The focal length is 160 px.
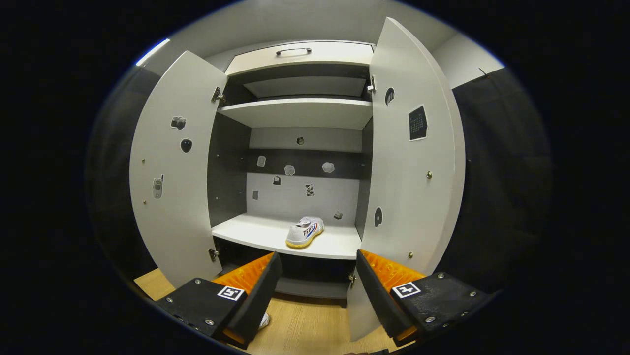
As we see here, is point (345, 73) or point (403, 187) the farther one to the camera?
point (345, 73)

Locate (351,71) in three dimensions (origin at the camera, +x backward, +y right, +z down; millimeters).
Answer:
(-397, 121, -424)

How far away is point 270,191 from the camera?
709 millimetres

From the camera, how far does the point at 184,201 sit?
0.321 meters

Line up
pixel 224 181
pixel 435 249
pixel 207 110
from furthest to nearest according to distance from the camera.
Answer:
1. pixel 224 181
2. pixel 207 110
3. pixel 435 249

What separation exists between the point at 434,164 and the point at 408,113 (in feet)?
0.324

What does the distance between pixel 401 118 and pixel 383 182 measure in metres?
0.142

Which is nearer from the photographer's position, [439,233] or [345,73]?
[439,233]

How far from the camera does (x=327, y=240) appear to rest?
0.499 m

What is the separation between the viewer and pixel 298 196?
702 mm

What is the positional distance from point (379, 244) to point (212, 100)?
0.633 m

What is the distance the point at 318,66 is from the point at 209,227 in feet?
2.362

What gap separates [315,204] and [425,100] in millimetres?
633

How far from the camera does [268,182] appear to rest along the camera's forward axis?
0.706 m

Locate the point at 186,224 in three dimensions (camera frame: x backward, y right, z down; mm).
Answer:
(-321, -375, 142)

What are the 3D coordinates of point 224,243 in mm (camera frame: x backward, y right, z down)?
(-510, -370, 287)

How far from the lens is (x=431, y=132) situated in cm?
11.9

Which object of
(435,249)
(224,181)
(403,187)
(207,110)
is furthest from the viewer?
(224,181)

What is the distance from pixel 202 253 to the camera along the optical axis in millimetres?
368

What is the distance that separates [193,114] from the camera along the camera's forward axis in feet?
0.974

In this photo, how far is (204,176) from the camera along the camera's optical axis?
15.93 inches

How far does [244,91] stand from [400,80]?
2.093 feet

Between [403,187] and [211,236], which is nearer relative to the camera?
[403,187]
